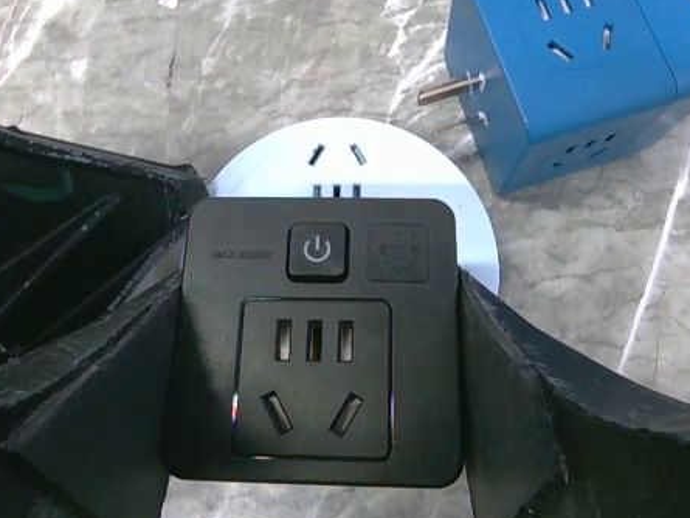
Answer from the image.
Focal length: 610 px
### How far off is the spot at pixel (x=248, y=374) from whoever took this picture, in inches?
4.8 inches

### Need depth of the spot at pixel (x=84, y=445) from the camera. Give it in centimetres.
9.0 centimetres

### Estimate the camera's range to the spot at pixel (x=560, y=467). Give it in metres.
0.072 metres

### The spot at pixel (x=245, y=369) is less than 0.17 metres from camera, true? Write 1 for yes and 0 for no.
1

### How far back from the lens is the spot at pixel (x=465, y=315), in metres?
0.127 metres

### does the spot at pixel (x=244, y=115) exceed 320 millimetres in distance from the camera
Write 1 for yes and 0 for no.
0

